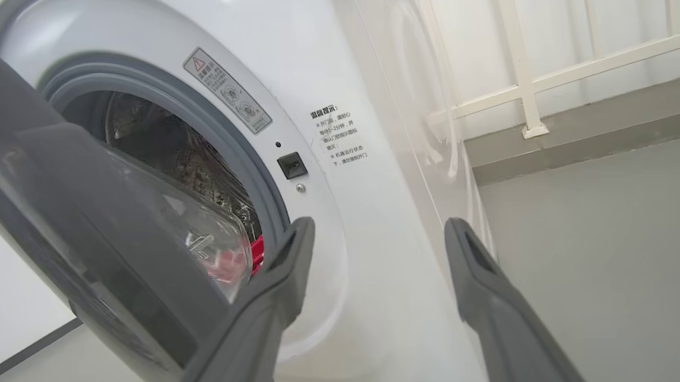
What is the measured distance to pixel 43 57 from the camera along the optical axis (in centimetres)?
31.9

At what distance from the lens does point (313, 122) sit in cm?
24.5

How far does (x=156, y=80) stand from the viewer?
0.291m

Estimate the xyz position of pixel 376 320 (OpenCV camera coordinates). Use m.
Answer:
(0.037, 0.129, 0.332)

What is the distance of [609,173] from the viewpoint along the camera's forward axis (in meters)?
0.727

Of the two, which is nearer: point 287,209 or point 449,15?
point 287,209

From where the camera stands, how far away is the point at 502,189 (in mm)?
881

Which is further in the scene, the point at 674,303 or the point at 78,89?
the point at 674,303

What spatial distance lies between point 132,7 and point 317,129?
0.177 metres

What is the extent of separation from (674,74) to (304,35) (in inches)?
45.77

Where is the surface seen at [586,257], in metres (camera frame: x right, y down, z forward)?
(0.465, 0.128, 0.580)

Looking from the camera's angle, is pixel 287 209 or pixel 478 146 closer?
pixel 287 209

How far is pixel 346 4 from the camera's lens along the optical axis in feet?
0.720

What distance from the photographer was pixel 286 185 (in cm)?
31.0

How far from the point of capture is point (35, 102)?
0.547 ft

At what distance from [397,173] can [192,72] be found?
19.1 cm

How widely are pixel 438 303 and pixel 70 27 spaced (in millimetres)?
410
